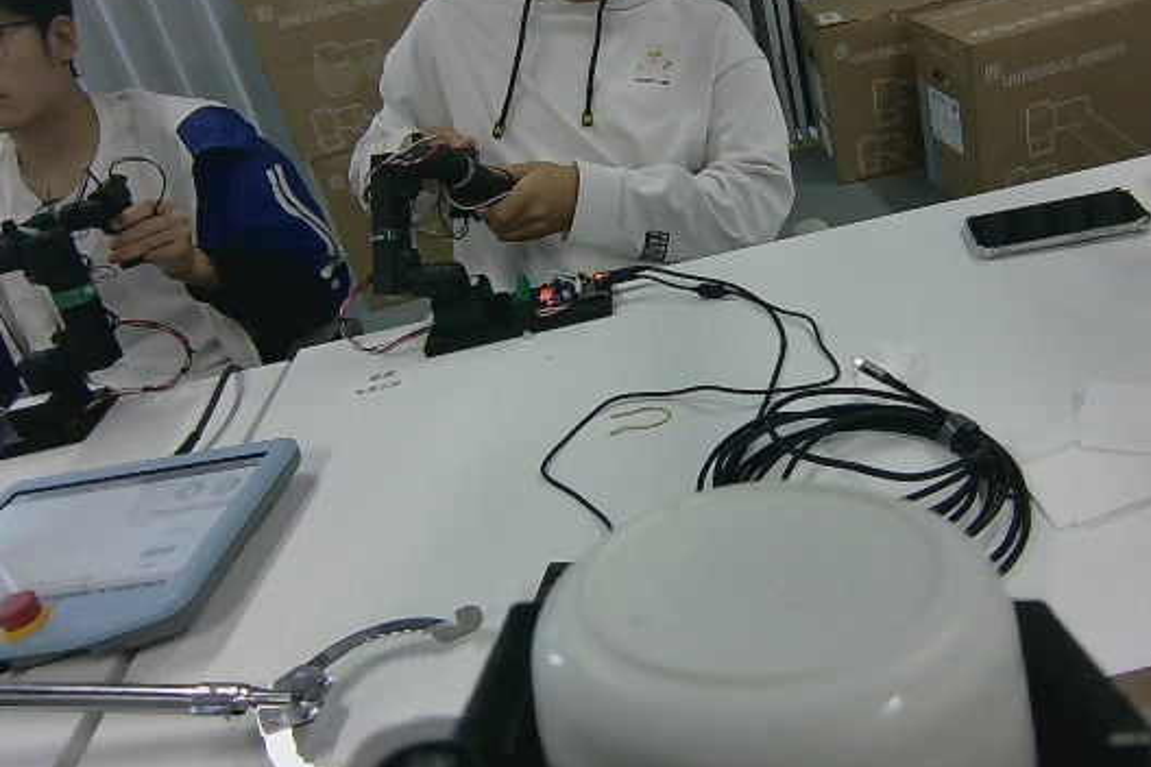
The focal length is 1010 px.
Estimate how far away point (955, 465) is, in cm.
70.1
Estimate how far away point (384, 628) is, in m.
0.680
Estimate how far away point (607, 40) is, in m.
1.342
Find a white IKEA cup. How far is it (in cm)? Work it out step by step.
Position in the image: (764, 643)
Edges: (535, 644), (1019, 644)
Span in the image = 1019 - 535 = 484 px
Physical span ≈ 5.6 cm
Distance from the camera = focal length · physical span / span in the image = 1010 · 5.6 / 484 = 11.7 cm
